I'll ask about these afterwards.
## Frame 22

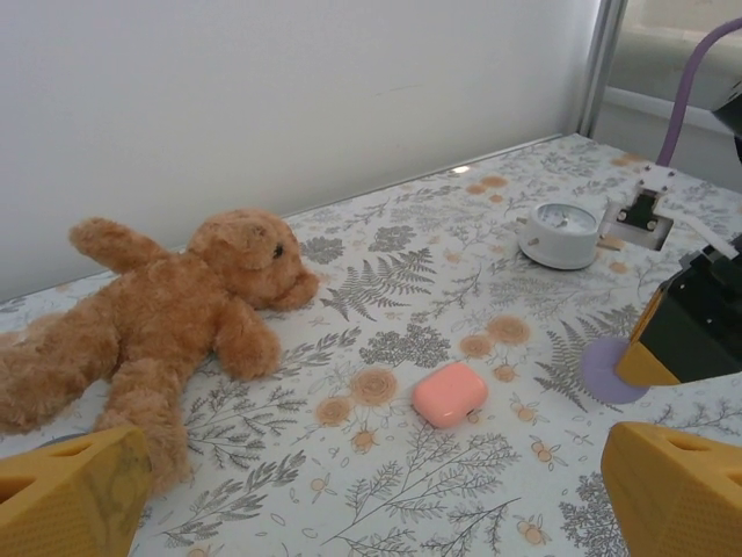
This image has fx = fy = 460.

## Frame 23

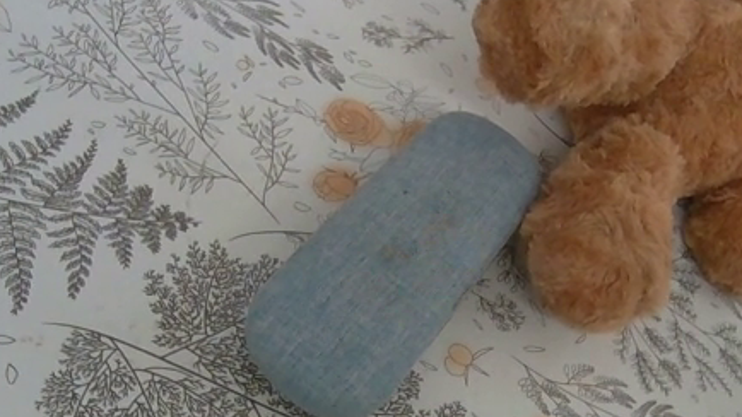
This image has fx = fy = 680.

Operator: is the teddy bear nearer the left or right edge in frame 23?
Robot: right
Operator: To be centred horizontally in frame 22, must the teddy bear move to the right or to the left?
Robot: right
